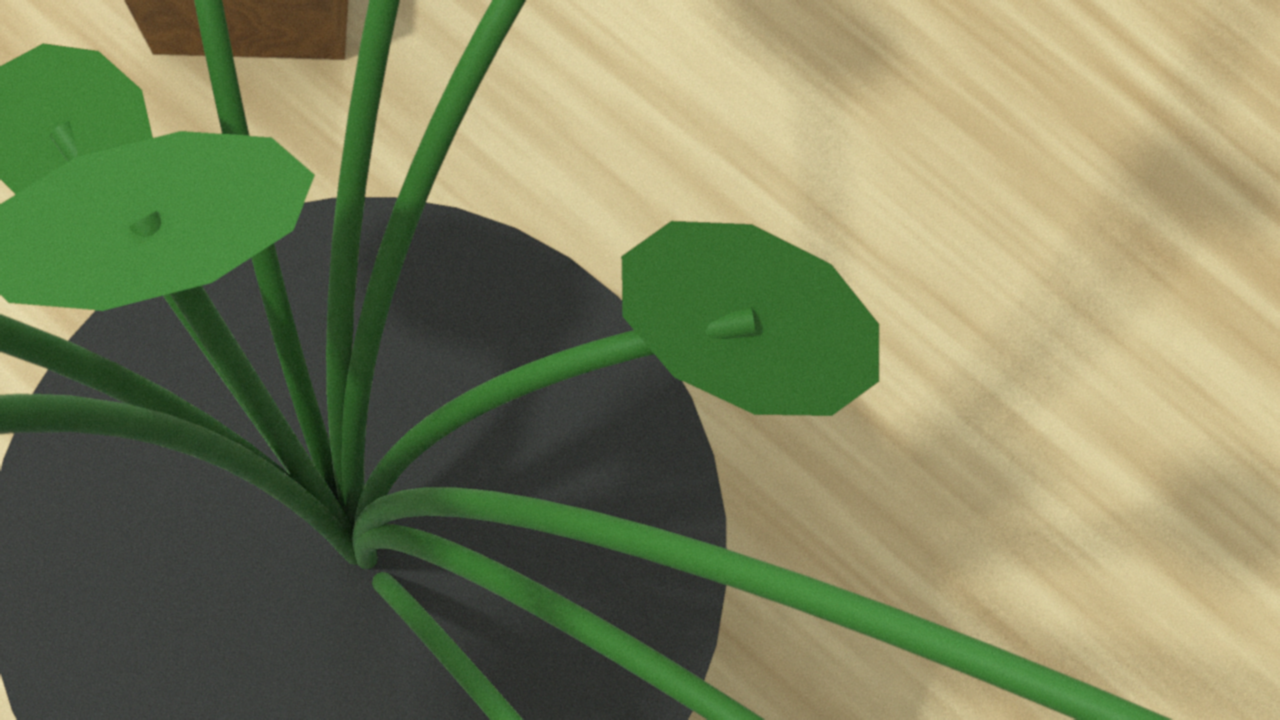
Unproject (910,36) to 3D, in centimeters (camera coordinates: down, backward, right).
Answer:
(-8.0, -62.6, 6.7)

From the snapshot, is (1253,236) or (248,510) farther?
(1253,236)

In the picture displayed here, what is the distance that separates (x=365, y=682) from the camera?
46.5cm

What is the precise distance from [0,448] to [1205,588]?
0.287m

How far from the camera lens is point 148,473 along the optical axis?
0.474 metres

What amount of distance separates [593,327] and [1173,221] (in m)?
0.195

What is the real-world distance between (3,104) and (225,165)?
0.246 feet

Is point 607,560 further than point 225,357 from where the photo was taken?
Yes

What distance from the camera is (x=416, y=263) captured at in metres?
0.483

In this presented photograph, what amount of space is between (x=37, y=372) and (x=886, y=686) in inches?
8.48

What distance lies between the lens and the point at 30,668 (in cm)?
46.5

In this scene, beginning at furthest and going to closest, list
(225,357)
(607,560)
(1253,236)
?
(1253,236) > (607,560) > (225,357)

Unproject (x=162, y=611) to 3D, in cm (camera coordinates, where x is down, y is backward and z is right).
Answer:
(4.7, -46.8, -8.8)

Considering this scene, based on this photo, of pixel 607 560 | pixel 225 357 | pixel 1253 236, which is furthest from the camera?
pixel 1253 236

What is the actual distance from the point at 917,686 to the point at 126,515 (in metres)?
0.204

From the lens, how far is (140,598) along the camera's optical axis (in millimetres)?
468

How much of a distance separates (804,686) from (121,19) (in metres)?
0.235

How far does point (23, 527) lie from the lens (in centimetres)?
47.1

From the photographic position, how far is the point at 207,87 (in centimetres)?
62.3

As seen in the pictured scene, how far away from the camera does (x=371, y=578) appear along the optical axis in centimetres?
46.9

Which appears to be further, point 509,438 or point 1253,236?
point 1253,236

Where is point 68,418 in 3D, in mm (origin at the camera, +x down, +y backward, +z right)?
(6, -267, -60)

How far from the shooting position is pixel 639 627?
0.467m
